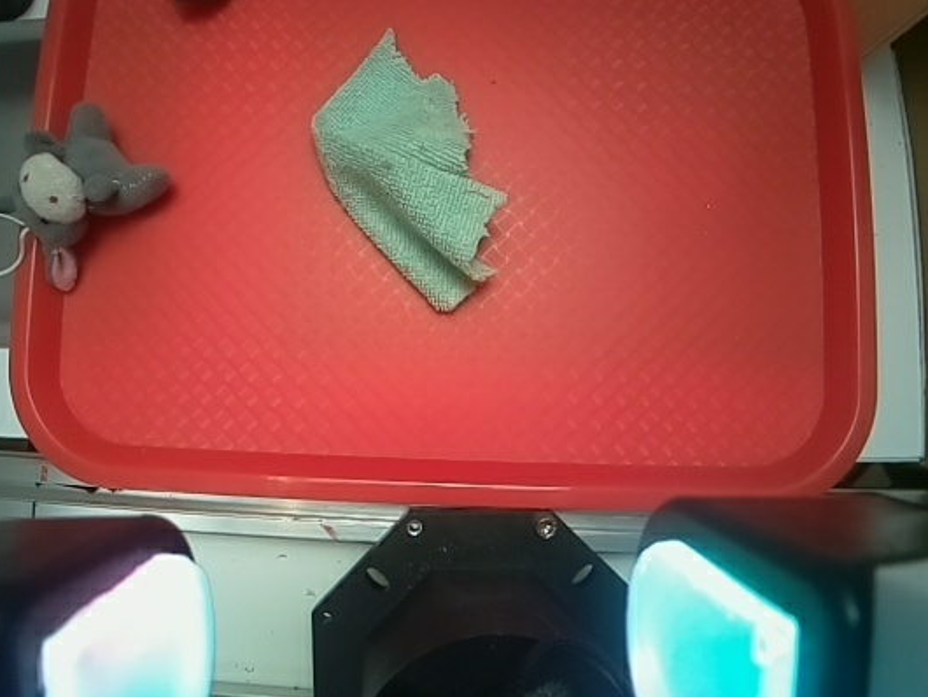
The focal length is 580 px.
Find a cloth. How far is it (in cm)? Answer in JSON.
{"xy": [407, 168], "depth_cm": 25.0}
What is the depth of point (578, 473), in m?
0.273
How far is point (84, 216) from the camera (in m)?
0.271
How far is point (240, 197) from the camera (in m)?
0.289
